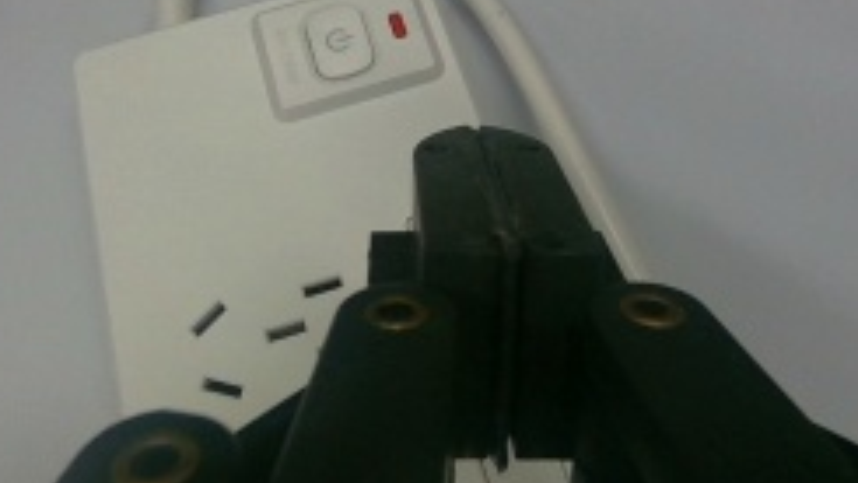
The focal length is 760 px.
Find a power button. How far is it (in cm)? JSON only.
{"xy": [341, 47], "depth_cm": 16.9}
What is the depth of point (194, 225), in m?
0.157
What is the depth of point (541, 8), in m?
0.203
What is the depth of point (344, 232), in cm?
15.5
